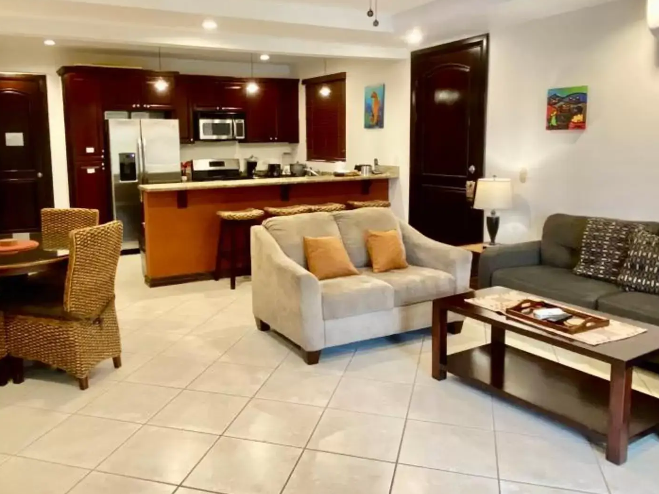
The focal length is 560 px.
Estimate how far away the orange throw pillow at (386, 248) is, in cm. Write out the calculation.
Edges: (381, 230), (388, 271)
Actual span ≈ 31.1 cm
Apparent span = sqrt((388 - 381)^2 + (271 - 230)^2) = 42 px
Distance from the camera = focal length * actual span / apparent span = 560 * 31.1 / 42 = 414.7 cm
